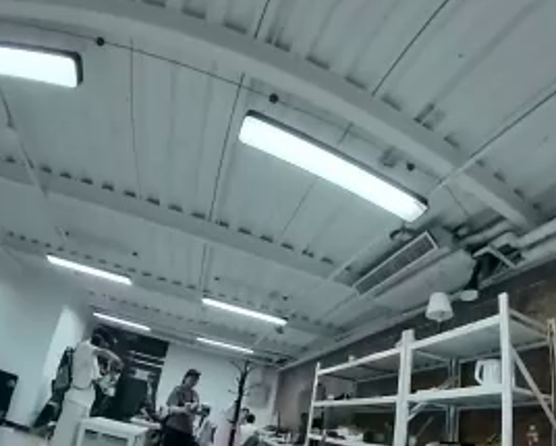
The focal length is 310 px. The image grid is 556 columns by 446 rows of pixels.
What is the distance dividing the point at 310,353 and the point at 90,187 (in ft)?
14.728

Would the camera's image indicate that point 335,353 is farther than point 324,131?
Yes

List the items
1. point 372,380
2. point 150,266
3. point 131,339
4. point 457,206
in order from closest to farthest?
point 457,206
point 372,380
point 150,266
point 131,339

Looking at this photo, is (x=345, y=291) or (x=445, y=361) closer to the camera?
(x=445, y=361)

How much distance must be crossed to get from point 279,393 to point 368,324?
262.4cm

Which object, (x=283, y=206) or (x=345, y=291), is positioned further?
(x=345, y=291)

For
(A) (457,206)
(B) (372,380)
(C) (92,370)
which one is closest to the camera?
(A) (457,206)

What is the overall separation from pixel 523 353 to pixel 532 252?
827mm

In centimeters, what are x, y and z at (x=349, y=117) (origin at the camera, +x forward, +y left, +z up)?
(184.5, -39.1, 62.5)

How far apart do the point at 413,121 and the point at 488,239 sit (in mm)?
1181

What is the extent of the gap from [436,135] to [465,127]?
19.8 cm

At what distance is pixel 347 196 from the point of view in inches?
108.11

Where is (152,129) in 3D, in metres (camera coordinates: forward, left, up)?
(2.628, 1.004, 0.773)

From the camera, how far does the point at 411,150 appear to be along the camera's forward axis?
188.7 centimetres

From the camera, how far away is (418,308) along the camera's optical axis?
3.259 m

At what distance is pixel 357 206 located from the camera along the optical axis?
2798 millimetres

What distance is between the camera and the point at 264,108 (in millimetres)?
2260

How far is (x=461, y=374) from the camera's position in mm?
2259

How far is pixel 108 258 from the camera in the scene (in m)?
4.791

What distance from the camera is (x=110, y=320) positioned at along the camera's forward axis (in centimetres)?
575.7

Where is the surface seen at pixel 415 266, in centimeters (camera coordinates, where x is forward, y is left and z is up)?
(280.1, -130.8, -36.8)

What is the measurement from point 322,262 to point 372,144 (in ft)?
5.630

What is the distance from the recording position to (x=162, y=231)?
389.9 cm
